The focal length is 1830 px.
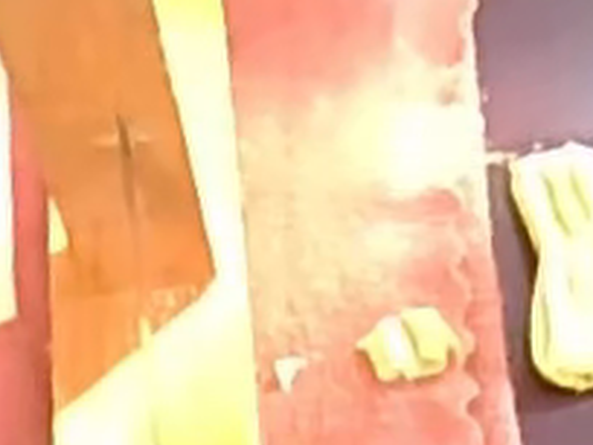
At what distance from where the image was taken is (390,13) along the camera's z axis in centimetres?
50.1

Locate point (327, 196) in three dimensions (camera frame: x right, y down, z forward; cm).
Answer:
(0.8, -0.7, 47.1)

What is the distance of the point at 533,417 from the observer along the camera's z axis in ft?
1.44

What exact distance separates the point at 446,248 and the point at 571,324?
38mm

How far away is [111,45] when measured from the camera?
1.167 feet

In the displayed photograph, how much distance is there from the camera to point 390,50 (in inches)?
19.47

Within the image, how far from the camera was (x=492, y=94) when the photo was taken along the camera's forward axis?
48.8 centimetres

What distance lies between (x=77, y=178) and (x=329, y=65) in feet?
0.41

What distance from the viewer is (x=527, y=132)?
481 mm

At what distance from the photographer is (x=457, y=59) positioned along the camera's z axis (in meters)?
0.49

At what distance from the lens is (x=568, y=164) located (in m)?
0.47

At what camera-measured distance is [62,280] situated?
435 mm

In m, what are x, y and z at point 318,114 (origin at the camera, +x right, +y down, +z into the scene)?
(0.006, -0.028, 0.484)

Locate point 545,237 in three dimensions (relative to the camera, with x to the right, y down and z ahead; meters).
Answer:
(0.063, 0.004, 0.458)
